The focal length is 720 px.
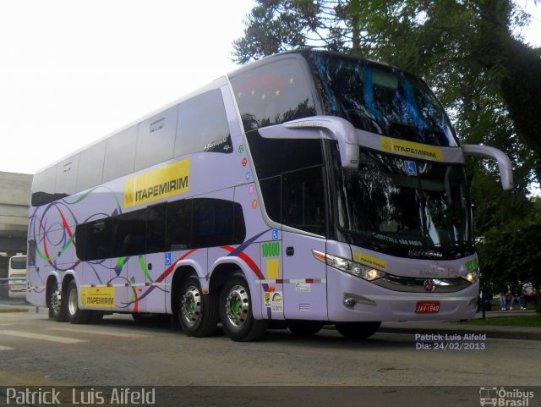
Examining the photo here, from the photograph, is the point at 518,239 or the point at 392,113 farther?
the point at 518,239

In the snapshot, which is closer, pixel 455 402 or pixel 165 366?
pixel 455 402

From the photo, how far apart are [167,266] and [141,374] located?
6087 mm

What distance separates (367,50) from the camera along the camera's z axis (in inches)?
637

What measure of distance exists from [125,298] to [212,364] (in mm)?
7194

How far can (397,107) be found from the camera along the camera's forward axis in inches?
445

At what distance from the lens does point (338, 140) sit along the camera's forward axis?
952cm

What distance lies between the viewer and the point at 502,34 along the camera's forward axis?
14.5 meters

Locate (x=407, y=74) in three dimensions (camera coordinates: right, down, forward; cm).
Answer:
(231, -216, 1209)

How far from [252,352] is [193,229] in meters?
3.72

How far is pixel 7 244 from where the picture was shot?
179 ft

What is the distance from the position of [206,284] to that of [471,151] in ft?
16.5

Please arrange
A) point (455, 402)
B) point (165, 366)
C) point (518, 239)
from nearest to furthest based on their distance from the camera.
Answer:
1. point (455, 402)
2. point (165, 366)
3. point (518, 239)

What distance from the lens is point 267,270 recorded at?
1115 cm

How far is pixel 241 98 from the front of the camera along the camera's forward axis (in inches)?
484

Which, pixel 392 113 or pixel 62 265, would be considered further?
pixel 62 265

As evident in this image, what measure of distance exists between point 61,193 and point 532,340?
1269cm

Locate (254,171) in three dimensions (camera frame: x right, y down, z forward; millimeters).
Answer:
(-252, -518, 11609)

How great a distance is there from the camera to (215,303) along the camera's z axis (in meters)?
12.6

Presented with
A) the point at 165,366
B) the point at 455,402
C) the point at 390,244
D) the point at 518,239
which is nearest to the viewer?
the point at 455,402

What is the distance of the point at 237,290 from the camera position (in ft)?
39.2

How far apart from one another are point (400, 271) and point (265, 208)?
2413mm

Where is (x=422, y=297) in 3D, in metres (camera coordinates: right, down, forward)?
(2.16, 1.33, 10.23)
